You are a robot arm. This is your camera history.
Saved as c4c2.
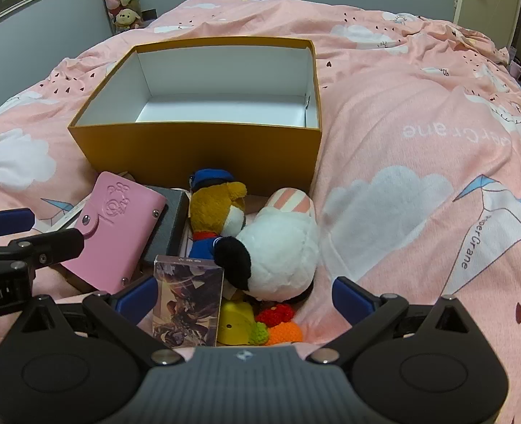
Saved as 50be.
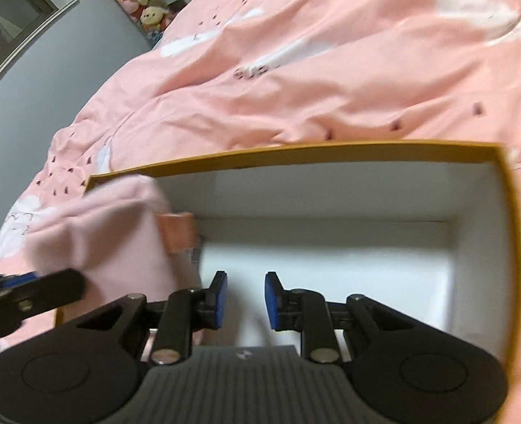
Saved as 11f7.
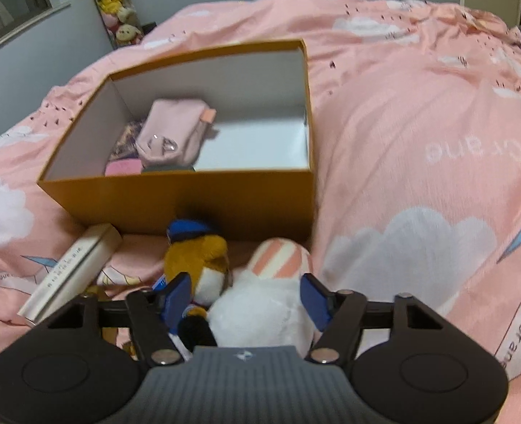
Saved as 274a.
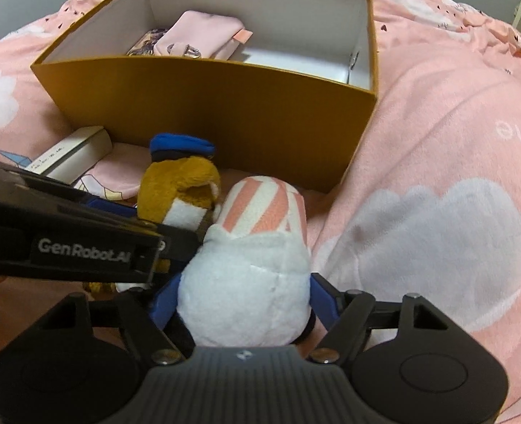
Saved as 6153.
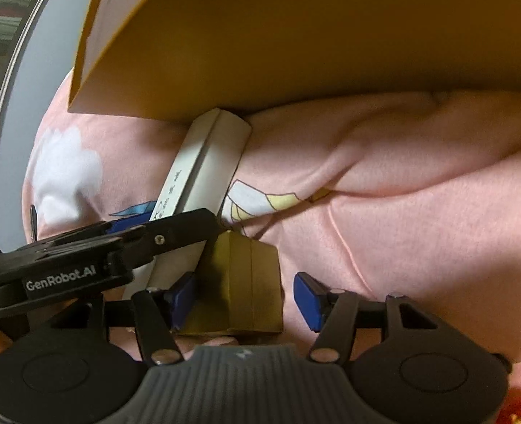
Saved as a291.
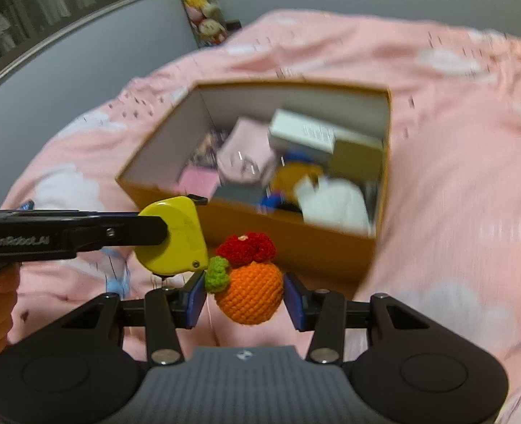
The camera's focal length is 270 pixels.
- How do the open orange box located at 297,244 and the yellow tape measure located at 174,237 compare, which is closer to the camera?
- The yellow tape measure.
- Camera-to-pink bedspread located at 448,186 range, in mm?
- 209 mm.
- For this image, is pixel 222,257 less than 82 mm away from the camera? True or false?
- False.
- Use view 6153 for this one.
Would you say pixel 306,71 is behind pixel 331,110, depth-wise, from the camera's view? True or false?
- False.
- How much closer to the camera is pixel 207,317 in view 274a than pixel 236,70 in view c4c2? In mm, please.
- 298 mm.
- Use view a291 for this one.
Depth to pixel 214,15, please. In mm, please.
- 1697 mm.
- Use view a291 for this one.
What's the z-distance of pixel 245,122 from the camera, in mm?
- 411 mm.
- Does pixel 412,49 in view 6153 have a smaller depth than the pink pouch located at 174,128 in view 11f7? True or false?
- True.
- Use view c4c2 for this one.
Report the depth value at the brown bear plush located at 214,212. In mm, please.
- 253 mm.
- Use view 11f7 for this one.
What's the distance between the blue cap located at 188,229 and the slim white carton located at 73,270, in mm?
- 146 mm.
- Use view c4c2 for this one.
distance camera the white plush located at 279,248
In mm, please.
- 222 mm.
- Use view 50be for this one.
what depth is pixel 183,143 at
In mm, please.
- 303 mm.
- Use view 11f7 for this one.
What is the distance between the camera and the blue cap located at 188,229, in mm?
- 222 mm.
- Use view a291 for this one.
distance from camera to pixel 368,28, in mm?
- 522 mm.
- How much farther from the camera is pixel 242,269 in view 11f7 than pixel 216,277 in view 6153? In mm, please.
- 137 mm.
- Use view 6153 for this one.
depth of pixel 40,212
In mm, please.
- 191 mm.
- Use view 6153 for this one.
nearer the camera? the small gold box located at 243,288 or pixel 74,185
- The small gold box located at 243,288.
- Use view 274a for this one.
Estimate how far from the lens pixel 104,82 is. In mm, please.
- 172 mm.
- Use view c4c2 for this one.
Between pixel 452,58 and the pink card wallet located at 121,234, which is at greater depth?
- Pixel 452,58.
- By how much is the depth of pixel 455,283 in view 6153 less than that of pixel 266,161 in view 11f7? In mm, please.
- 255 mm.
